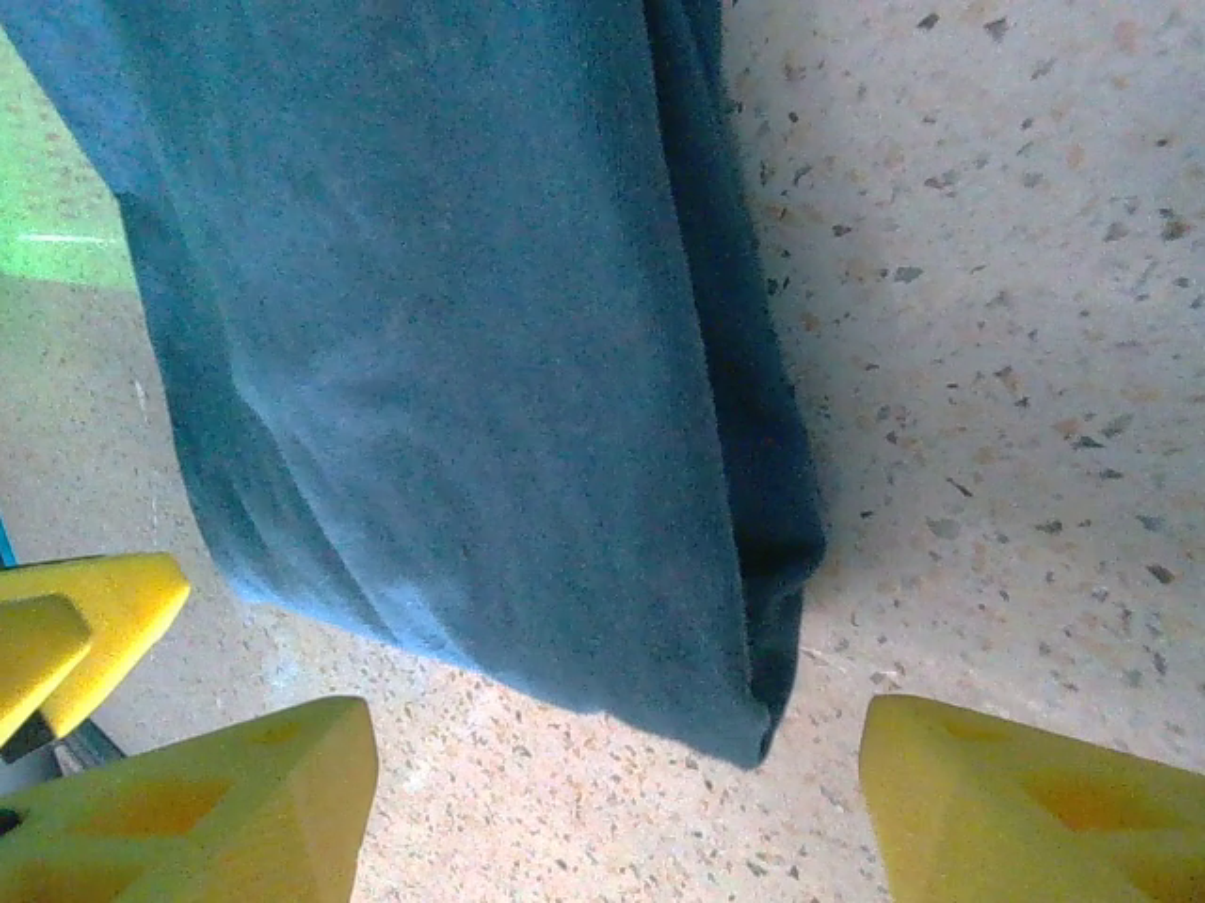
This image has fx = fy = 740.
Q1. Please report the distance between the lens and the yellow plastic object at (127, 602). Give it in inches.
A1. 9.2

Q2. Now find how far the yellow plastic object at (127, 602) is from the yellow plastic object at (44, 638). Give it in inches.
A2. 3.1

